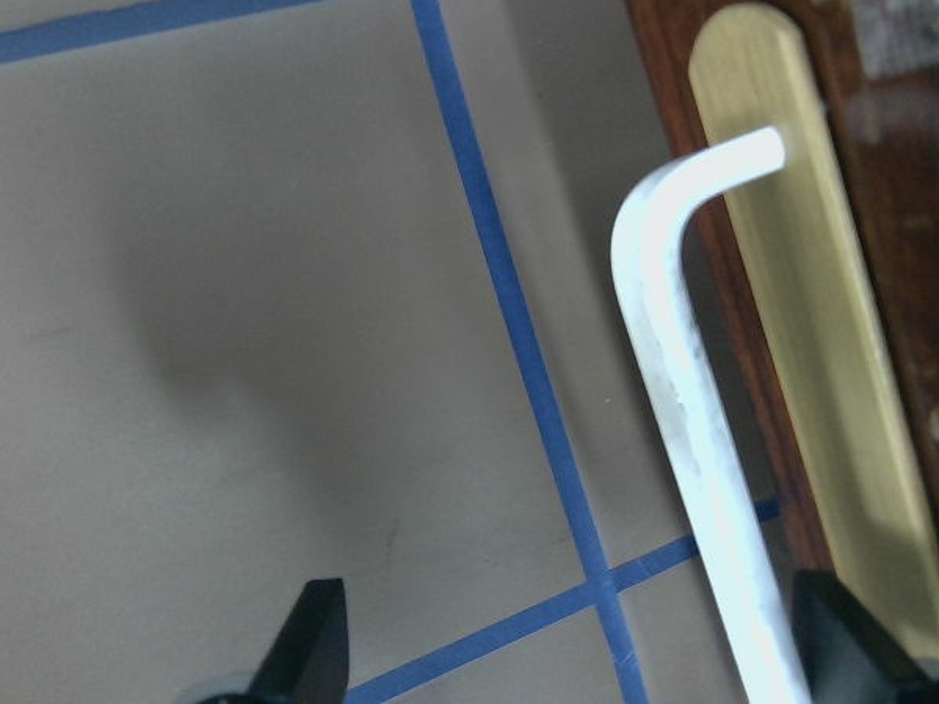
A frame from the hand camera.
You point straight at the white bent handle at pixel <690, 406> after moving 0.02 m right and 0.05 m up.
The range from the camera to the brass-coloured plate at pixel <815, 392> is 0.16 m.
The horizontal and vertical correction to target the brass-coloured plate at pixel <815, 392> is 0.06 m right and 0.04 m up.
